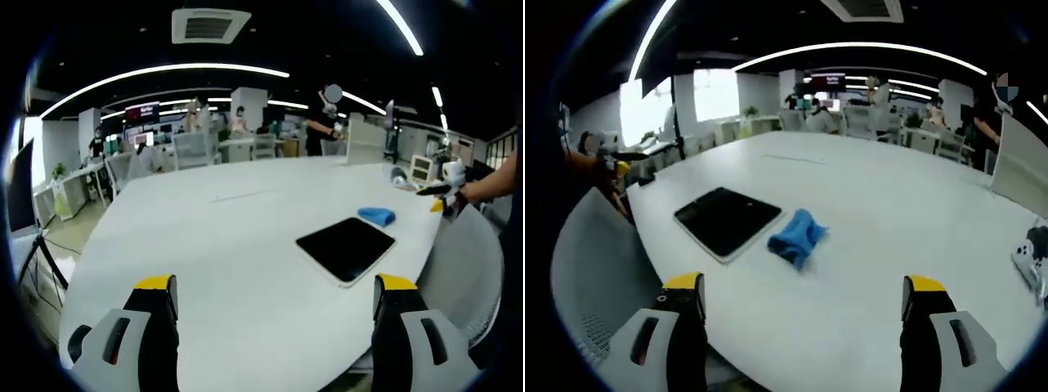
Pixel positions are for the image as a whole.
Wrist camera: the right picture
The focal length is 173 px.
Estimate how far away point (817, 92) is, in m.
2.71
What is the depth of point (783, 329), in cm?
15.1
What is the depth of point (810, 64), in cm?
460.1
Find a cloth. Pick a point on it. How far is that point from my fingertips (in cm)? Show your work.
Where the fingertips would meet: at (811, 270), depth: about 12.8 cm
Cloth: at (798, 238), depth: about 23.2 cm
Ahead = object depth - fingertip depth = 23.2 - 12.8 = 10.4 cm
Right of the fingertips: about -1.0 cm
Down from the fingertips: about -0.4 cm
Distance = sqrt(ahead^2 + right^2 + down^2) = sqrt(10.4^2 + (-1.0)^2 + (-0.4)^2) = 10.5 cm
